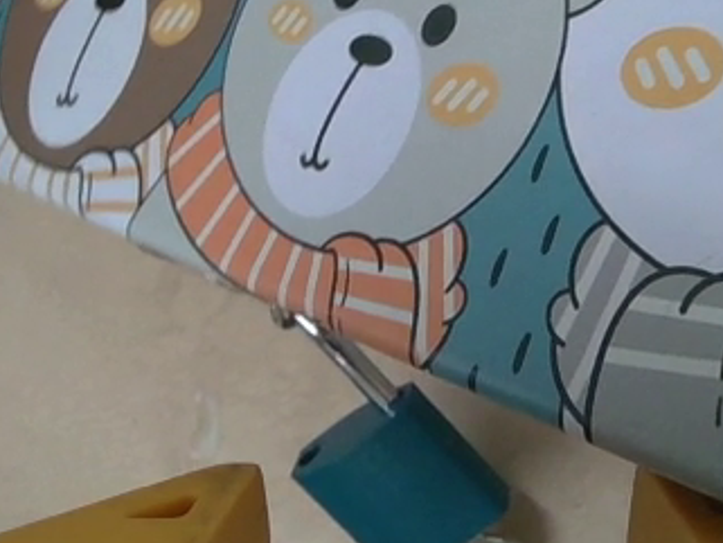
Q: Looking at this photo, what's the depth of the small dark teal padlock at <399, 483>? I need it in inches.
A: 5.2in from the camera.
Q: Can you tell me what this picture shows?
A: A dark teal padlock with a silver shackle lies on a pale beige surface beside something printed with cartoon bears in striped scarves, with yellow gripper fingers at the bottom edge.
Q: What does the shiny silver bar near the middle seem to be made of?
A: It seems to be made of metal.
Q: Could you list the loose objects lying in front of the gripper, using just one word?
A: Padlock
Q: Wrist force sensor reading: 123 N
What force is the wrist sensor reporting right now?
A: The wrist force sensor reads 123 N.
